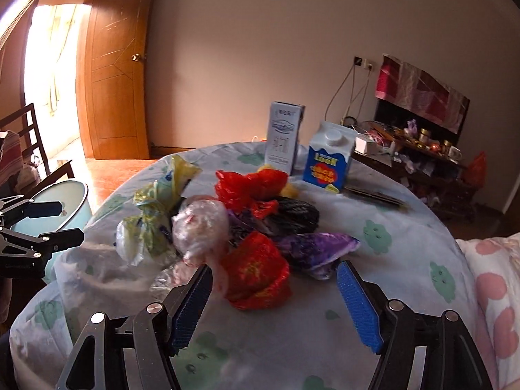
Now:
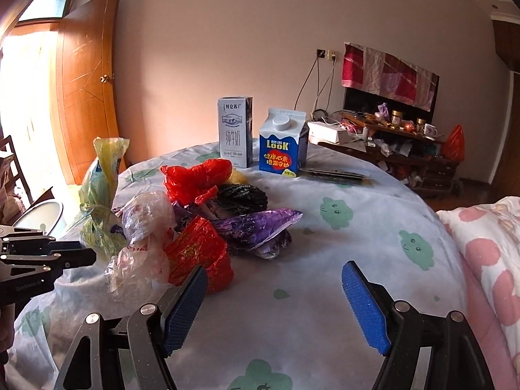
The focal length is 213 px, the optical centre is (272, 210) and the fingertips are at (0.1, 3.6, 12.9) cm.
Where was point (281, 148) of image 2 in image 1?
[329, 163]
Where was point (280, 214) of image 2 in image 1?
[338, 238]
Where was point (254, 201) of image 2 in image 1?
[309, 219]
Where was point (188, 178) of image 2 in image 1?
[244, 187]
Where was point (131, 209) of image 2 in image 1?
[185, 219]
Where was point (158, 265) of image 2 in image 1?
[218, 283]
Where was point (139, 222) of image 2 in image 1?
[197, 236]
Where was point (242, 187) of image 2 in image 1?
[300, 205]
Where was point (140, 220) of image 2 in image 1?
[198, 234]
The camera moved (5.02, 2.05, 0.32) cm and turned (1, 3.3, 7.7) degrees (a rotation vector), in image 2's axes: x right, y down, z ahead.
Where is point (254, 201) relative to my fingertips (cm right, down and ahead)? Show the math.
Same point in image 1: (309, 219)
Lens distortion: small
With the camera's turn undone = (309, 219) rotated by (-1, -3.3, -7.7) degrees = (298, 218)
Disparity in x = 298 - 254 = 44 px
Pixels from centre = 298 - 272 = 26 px
Depth = (focal length * move right - pixels from centre * move ahead) / disparity = (213 * 5.02 - 26 * 0.32) / 44 = (1069.26 - 8.32) / 44 = 1060.94 / 44 = 24.1 cm
Right of the camera = (x - centre x) * depth / focal length = (254 - 272) * 24.1 / 213 = -2.0 cm
Down from the camera = (y - centre y) * depth / focal length = (201 - 210) * 24.1 / 213 = -1.0 cm
Offset = (right, down, depth) - fingertips = (-2.0, -1.0, 24.1) - (0.1, 3.6, 12.9) = (-2.1, -4.6, 11.2) cm
Would closing now pinch that exact spot? no
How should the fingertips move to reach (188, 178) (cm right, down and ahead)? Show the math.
Same point in image 1: (244, 187)
Lens distortion: too large to triangulate
Depth by eye: about 23.1 cm
Right of the camera: about -9.7 cm
Down from the camera: about -3.6 cm
Offset = (right, down, depth) - fingertips = (-9.7, -3.6, 23.1) - (0.1, 3.6, 12.9) = (-9.8, -7.2, 10.2) cm
Would closing now pinch that exact spot? no
